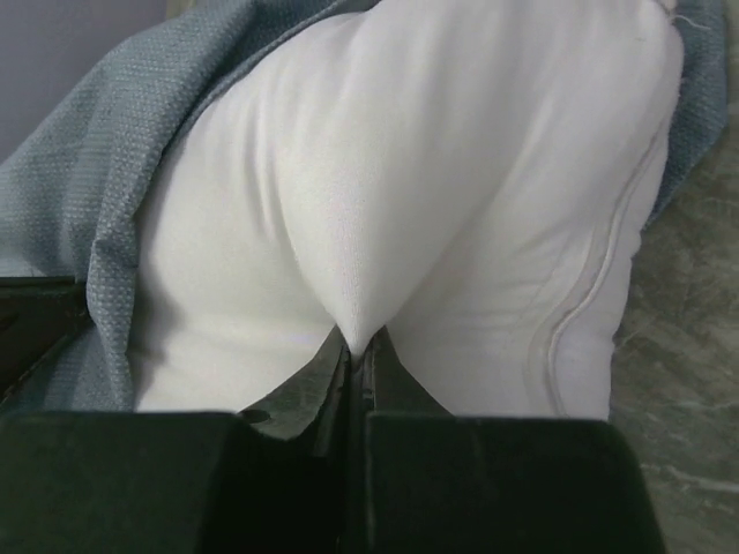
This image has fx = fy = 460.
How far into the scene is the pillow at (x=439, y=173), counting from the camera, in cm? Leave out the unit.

14.2

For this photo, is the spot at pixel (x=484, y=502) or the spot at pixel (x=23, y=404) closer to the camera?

spot at pixel (x=484, y=502)

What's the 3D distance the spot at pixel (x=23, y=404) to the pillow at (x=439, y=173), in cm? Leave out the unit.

22.7

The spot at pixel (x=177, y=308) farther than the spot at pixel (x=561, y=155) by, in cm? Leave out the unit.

3.9

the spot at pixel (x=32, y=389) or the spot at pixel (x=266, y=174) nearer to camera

spot at pixel (x=266, y=174)

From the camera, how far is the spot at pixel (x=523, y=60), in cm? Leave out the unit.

14.8

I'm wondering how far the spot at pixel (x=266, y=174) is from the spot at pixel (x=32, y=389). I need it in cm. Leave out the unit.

17.1

